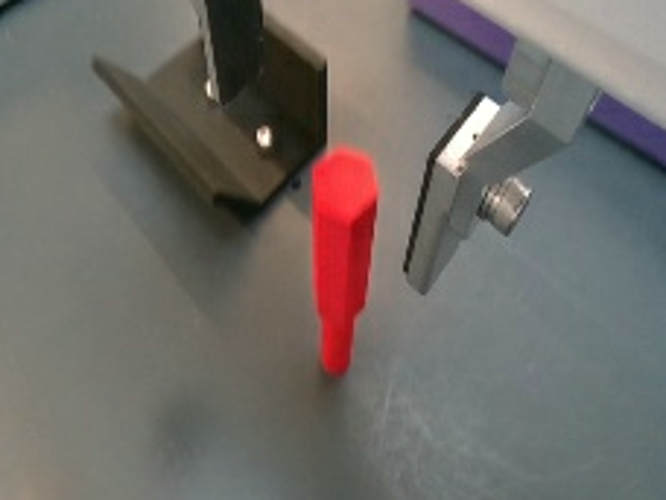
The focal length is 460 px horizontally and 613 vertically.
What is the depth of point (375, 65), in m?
0.319
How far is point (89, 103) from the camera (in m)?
0.316
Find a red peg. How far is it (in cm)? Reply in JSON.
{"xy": [343, 185], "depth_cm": 14.6}
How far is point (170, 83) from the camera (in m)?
0.311
